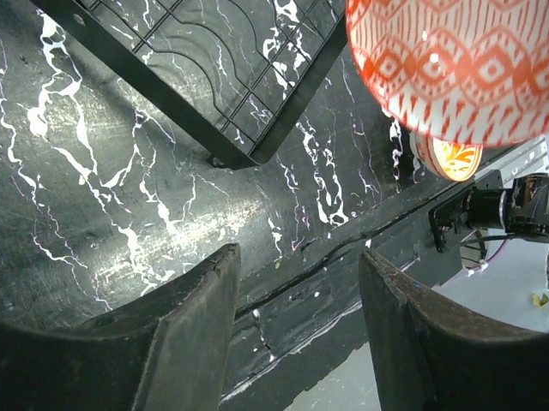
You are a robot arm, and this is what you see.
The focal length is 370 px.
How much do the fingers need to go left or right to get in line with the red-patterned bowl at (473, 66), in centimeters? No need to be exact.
right: 8 cm
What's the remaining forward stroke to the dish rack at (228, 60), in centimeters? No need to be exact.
25 cm
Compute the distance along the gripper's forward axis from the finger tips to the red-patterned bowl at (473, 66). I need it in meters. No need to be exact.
0.08 m
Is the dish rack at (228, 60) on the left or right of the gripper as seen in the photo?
left
